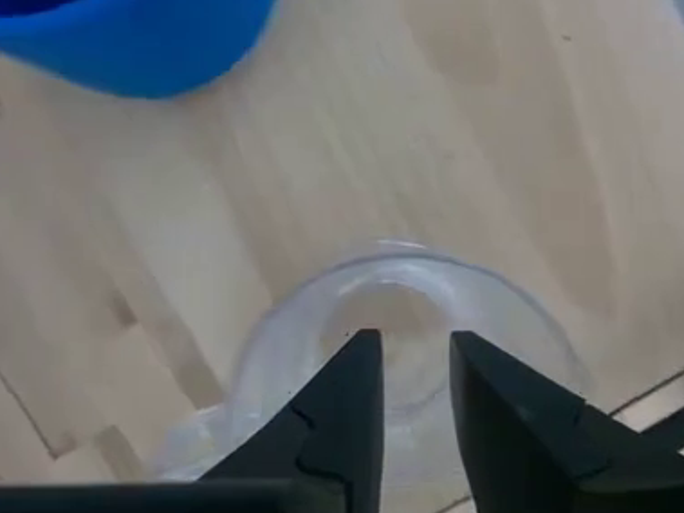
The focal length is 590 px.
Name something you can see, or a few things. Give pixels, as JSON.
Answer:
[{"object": "clear cup", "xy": [405, 300]}]

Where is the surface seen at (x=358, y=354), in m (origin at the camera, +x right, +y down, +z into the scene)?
(0.003, 0.015, 0.092)

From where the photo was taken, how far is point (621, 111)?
191mm

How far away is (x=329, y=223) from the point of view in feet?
0.650

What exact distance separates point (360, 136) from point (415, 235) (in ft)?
0.125

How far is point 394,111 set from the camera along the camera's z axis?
195 mm

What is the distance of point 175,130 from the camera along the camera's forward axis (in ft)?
0.644

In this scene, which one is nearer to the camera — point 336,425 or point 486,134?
point 336,425

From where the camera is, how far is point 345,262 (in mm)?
199

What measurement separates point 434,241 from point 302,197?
47mm

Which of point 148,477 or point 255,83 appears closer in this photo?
point 255,83

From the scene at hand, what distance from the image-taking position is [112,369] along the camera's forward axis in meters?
0.355

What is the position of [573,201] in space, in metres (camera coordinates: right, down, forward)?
(0.078, -0.019, 0.195)

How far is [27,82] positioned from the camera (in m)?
0.343

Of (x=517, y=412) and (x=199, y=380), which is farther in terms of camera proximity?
(x=199, y=380)

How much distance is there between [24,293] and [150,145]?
0.675 ft

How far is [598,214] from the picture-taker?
0.195 m

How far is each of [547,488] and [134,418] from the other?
1.094ft
